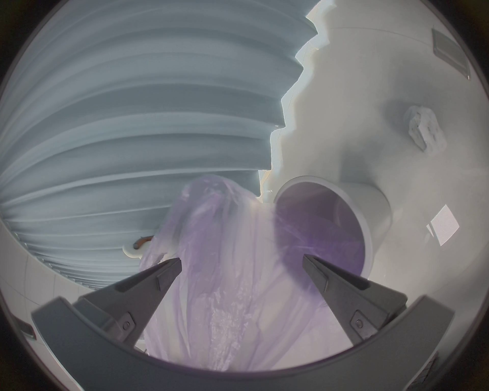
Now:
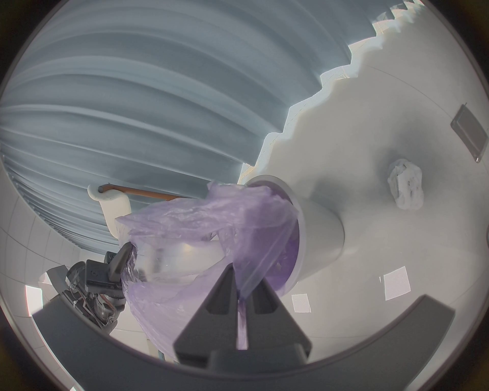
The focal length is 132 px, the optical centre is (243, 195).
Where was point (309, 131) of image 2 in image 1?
[310, 114]
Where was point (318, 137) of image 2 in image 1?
[322, 116]
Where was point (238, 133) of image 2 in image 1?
[244, 144]
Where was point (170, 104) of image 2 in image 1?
[170, 144]
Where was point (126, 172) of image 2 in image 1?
[153, 221]
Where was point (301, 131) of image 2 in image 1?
[303, 117]
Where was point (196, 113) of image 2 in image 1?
[197, 142]
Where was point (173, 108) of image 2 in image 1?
[174, 146]
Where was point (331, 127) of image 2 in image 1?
[330, 102]
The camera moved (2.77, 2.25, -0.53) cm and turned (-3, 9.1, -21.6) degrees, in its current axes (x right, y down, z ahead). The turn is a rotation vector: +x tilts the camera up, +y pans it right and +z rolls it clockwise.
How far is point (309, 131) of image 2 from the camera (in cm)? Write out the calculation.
In image 1: (310, 114)
Lens distortion: too large to triangulate
Depth ≈ 42.7 cm
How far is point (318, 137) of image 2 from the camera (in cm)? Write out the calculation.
In image 1: (322, 116)
Lens distortion: too large to triangulate
Depth ≈ 39.4 cm
